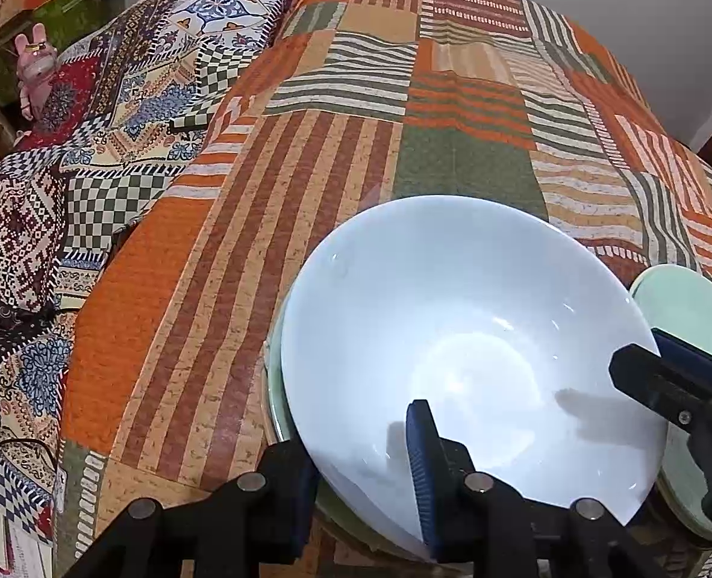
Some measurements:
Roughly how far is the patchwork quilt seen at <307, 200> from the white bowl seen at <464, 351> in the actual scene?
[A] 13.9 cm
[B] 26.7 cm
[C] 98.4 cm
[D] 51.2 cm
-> A
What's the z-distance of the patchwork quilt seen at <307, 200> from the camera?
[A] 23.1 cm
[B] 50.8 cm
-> A
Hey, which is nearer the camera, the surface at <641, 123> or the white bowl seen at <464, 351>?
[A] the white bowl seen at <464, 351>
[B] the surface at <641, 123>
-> A
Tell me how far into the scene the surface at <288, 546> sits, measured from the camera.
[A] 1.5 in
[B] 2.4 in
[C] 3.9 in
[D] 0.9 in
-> B
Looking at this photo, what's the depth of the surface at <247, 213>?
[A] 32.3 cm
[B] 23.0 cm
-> B
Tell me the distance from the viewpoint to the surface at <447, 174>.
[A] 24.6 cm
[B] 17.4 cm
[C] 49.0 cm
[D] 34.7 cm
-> A
